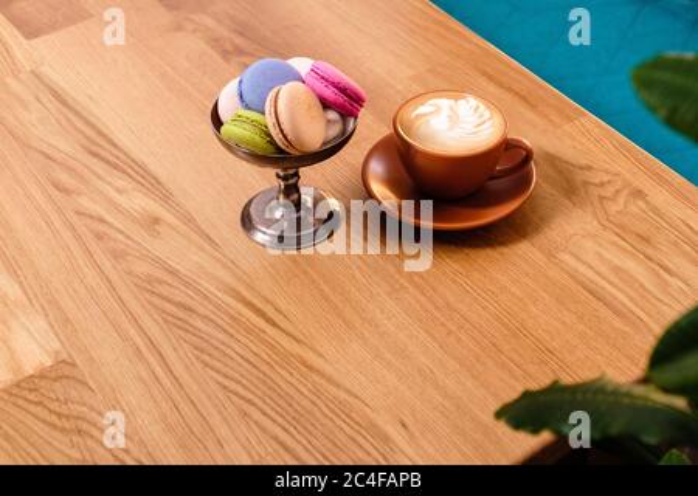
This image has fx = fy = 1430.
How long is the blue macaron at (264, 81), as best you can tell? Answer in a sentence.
I'd put the blue macaron at (264, 81) at 45 millimeters.
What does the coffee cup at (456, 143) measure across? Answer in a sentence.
My estimate is 85 millimeters.
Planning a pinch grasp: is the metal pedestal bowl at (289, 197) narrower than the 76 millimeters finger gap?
Nope.
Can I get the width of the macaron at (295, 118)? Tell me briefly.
The macaron at (295, 118): about 53 millimeters.
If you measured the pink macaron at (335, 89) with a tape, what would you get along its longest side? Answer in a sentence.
I make the pink macaron at (335, 89) about 48 millimeters.
